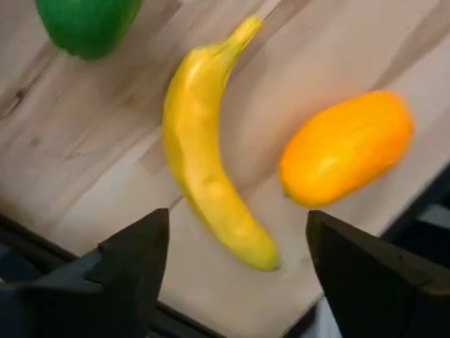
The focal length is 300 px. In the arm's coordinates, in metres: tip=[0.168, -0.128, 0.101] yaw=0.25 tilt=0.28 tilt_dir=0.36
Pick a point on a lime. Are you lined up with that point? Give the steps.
Lime: at (88, 22)
Where the gripper would land: (193, 158)
Gap right in the picture ~ -0.053 m
Gap up in the picture ~ 0.076 m
Picture right, in the arm's axes = (cos(yaw), sin(yaw)) = (cos(0.25), sin(0.25)) = (0.969, 0.247)
Picture up, in the arm's axes = (-sin(yaw), cos(yaw)) = (-0.247, 0.969)
Move = gap right * picture right + gap up * picture up = -0.053 * (0.969, 0.247) + 0.076 * (-0.247, 0.969) = (-0.070, 0.061) m
Target = tip + move = (0.168, -0.128) + (-0.070, 0.061) = (0.098, -0.067) m
Length of the move = sqrt((-0.070)**2 + 0.061**2) = 0.093 m
Lined up (within 0.02 m)? 0.093 >= 0.02, so no
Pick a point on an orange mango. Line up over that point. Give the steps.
Orange mango: at (346, 145)
Where the gripper would land: (193, 158)
Gap right in the picture ~ 0.098 m
Gap up in the picture ~ 0.006 m
Picture right, in the arm's axes = (cos(yaw), sin(yaw)) = (cos(0.25), sin(0.25)) = (0.969, 0.247)
Picture up, in the arm's axes = (-sin(yaw), cos(yaw)) = (-0.247, 0.969)
Move = gap right * picture right + gap up * picture up = 0.098 * (0.969, 0.247) + 0.006 * (-0.247, 0.969) = (0.093, 0.030) m
Target = tip + move = (0.168, -0.128) + (0.093, 0.030) = (0.261, -0.098) m
Length of the move = sqrt(0.093**2 + 0.030**2) = 0.098 m
Lined up already (within 0.02 m)? 0.098 >= 0.02, so no
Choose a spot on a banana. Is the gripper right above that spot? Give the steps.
Banana: at (210, 161)
Where the gripper would land: (193, 158)
Gap right in the picture ~ 0.011 m
Gap up in the picture ~ -0.003 m
Picture right, in the arm's axes = (cos(yaw), sin(yaw)) = (cos(0.25), sin(0.25)) = (0.969, 0.247)
Picture up, in the arm's axes = (-sin(yaw), cos(yaw)) = (-0.247, 0.969)
Move = gap right * picture right + gap up * picture up = 0.011 * (0.969, 0.247) + (-0.003) * (-0.247, 0.969) = (0.011, 0.000) m
Target = tip + move = (0.168, -0.128) + (0.011, 0.000) = (0.179, -0.128) m
Length of the move = sqrt(0.011**2 + 0.000**2) = 0.011 m
Lined up (within 0.02 m)? 0.011 < 0.02, so yes
